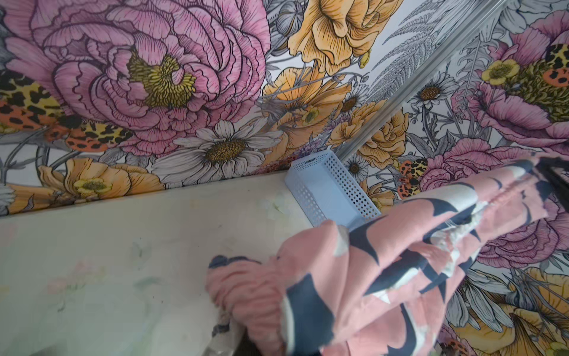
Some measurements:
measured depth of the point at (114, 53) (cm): 26.7
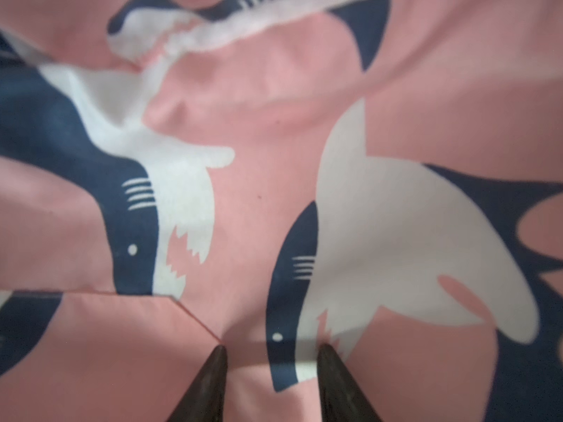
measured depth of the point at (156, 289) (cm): 9.3
